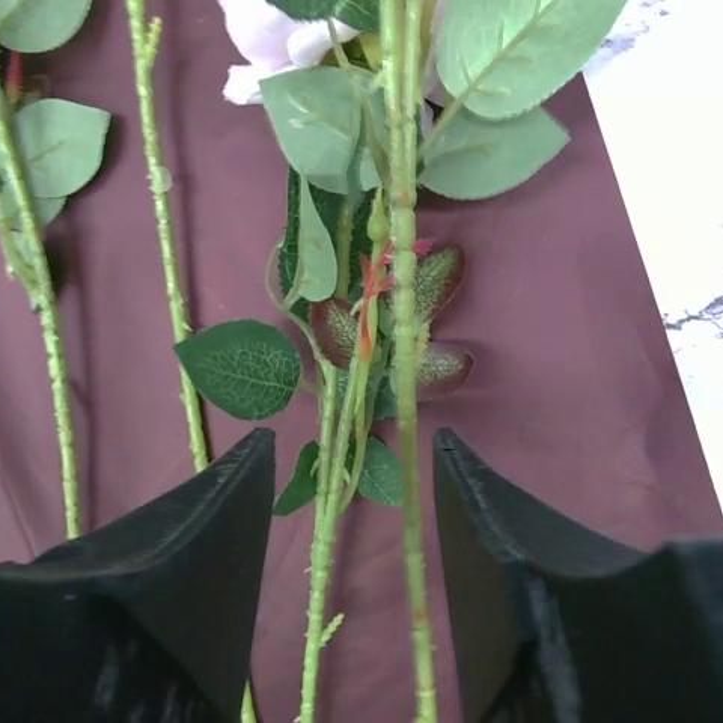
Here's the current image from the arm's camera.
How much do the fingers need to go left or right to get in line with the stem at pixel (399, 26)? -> Right 1.3 cm
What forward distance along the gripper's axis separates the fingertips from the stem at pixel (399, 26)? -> 8.0 cm
